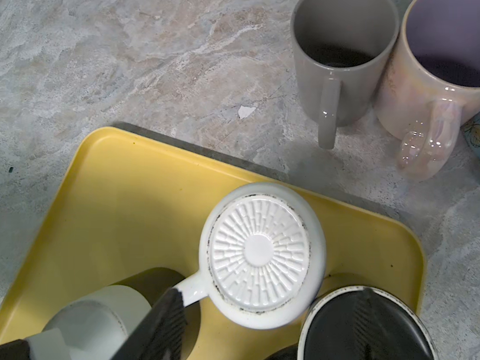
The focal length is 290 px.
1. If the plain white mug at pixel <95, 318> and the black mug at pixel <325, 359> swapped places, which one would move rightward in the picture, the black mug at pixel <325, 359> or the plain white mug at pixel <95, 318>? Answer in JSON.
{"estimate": "the plain white mug"}
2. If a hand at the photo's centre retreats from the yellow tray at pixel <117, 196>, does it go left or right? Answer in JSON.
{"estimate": "right"}
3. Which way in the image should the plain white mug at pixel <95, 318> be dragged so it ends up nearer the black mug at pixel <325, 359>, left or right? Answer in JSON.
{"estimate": "right"}
